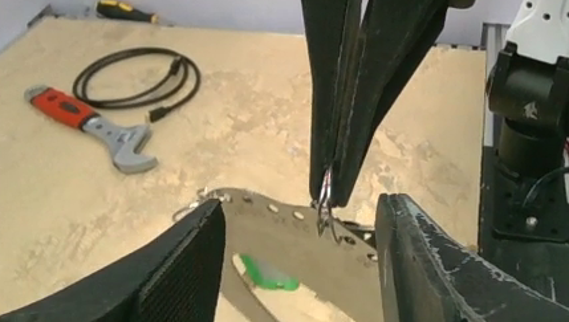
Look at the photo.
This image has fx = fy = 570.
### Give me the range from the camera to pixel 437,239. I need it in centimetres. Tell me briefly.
In camera coordinates, pixel 437,239 has a depth of 11.3 cm.

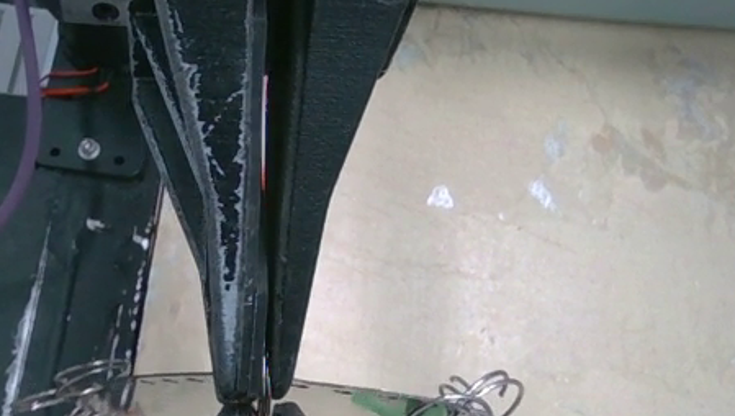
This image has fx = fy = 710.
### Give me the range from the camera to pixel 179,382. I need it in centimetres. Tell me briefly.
In camera coordinates, pixel 179,382 has a depth of 39.8 cm.

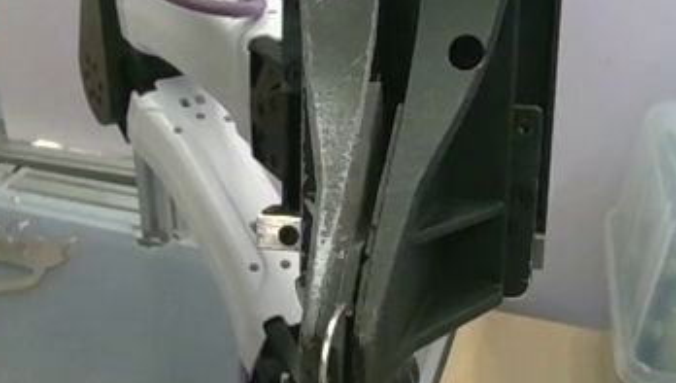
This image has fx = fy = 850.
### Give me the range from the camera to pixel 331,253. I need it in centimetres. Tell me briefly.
In camera coordinates, pixel 331,253 has a depth of 16.3 cm.

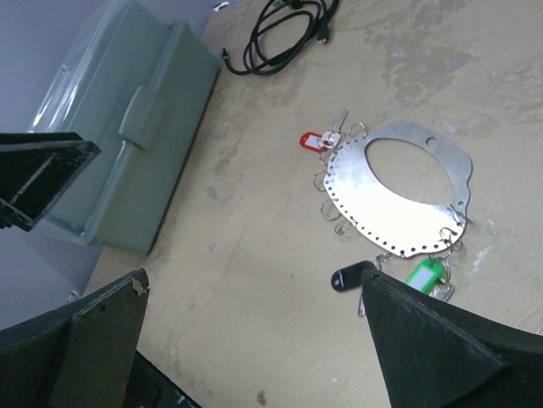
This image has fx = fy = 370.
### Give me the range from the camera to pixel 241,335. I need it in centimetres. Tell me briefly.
In camera coordinates, pixel 241,335 has a depth of 41.9 cm.

